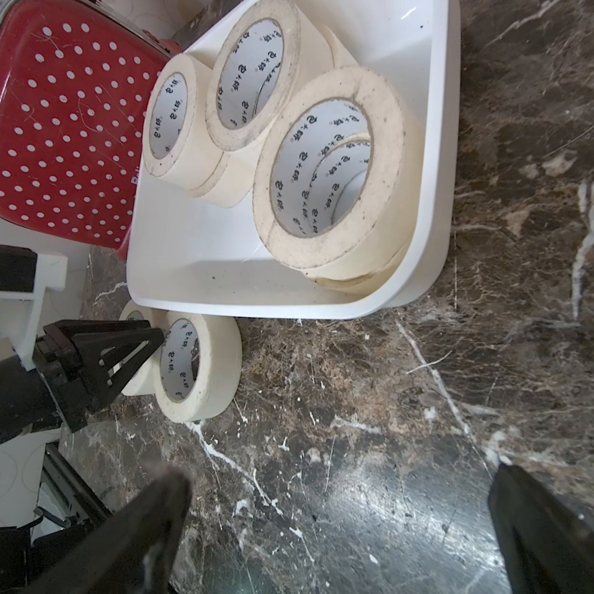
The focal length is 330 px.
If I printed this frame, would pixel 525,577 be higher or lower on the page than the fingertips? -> Pixel 525,577 is lower in the frame.
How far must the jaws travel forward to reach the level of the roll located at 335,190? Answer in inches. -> Still 8.6 inches.
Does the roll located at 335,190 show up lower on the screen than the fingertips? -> No.
